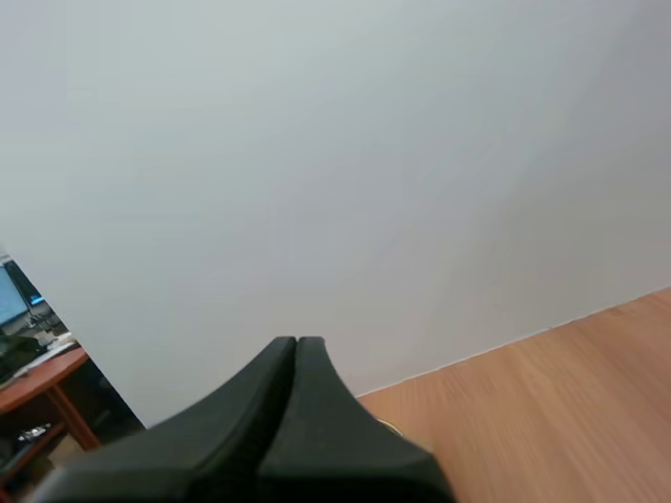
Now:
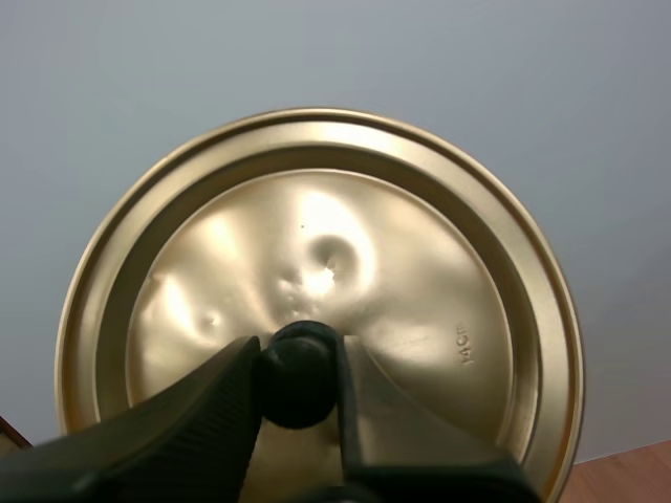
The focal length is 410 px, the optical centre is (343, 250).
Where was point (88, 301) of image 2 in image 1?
out of view
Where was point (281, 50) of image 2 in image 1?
out of view
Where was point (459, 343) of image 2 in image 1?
out of view
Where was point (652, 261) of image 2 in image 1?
[602, 54]
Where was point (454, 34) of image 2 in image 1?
out of view
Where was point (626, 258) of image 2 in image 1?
[572, 52]
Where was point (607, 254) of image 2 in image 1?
[550, 48]
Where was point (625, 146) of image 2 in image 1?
out of view
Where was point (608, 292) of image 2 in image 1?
[561, 95]
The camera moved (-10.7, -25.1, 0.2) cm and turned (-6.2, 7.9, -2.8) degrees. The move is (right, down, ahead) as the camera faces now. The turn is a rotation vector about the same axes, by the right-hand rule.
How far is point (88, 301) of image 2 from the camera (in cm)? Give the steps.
In image 1: out of view, so can't triangulate
Estimated depth ≈ 14.8 cm
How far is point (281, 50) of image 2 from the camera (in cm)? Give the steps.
In image 1: out of view, so can't triangulate
Estimated depth ≈ 32.9 cm
